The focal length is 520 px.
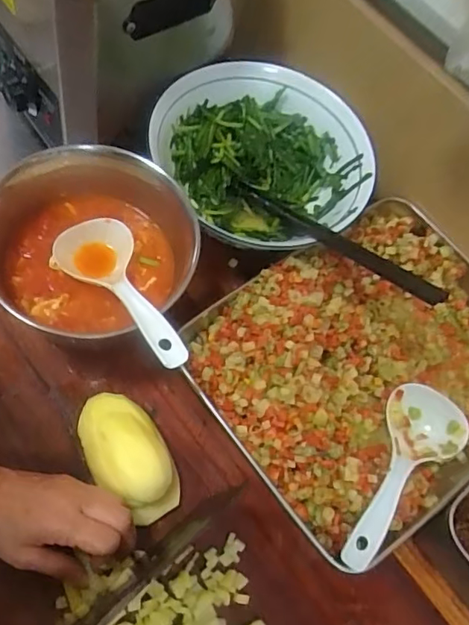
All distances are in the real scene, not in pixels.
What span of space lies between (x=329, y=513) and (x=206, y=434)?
115 mm

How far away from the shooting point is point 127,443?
0.397 meters

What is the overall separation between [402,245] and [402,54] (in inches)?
6.10

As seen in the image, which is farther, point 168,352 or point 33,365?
point 33,365

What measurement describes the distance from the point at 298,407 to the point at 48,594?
243 mm

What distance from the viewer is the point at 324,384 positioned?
1.469ft

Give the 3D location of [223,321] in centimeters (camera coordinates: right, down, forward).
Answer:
(-1.2, 0.9, 44.7)

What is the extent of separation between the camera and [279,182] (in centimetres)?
53.0

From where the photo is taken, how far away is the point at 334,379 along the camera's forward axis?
461 millimetres

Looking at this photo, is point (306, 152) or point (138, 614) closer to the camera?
point (138, 614)

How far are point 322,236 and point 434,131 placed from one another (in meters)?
0.135

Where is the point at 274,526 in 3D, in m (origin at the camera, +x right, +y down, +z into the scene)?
(0.032, 0.177, 0.425)

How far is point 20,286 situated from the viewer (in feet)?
1.345

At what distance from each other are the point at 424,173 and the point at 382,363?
0.584ft

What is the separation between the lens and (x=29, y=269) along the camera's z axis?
0.419 meters

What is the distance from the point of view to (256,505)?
42.8 centimetres

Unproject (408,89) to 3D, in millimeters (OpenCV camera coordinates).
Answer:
(139, -183, 485)

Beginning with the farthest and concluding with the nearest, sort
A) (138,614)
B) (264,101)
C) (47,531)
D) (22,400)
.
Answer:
(264,101) → (22,400) → (138,614) → (47,531)

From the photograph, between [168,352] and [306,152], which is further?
[306,152]

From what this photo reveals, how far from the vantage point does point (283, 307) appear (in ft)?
1.451

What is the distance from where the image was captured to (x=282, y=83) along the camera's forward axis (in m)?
0.526

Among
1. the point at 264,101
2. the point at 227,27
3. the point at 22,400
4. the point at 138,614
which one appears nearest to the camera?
the point at 138,614

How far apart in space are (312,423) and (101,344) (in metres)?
0.182
